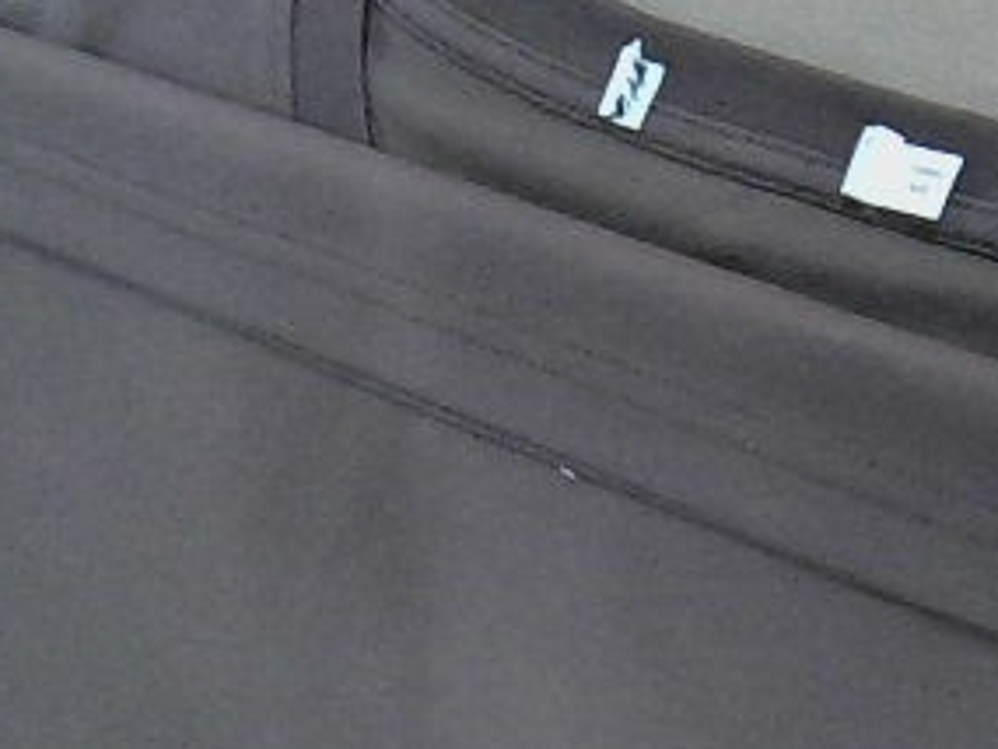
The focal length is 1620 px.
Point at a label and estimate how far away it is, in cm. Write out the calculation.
Location: (898, 176)
Opposite edges: (851, 155), (945, 192)
Size in pixels = sqrt((945 - 851)^2 + (192 - 155)^2) = 101 px
Actual size ≈ 1.8 cm
Depth = focal length * actual size / size in pixels = 1620 * 1.8 / 101 = 28.9 cm
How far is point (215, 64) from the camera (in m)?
0.333
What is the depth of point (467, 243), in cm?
31.1
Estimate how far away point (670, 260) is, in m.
0.299
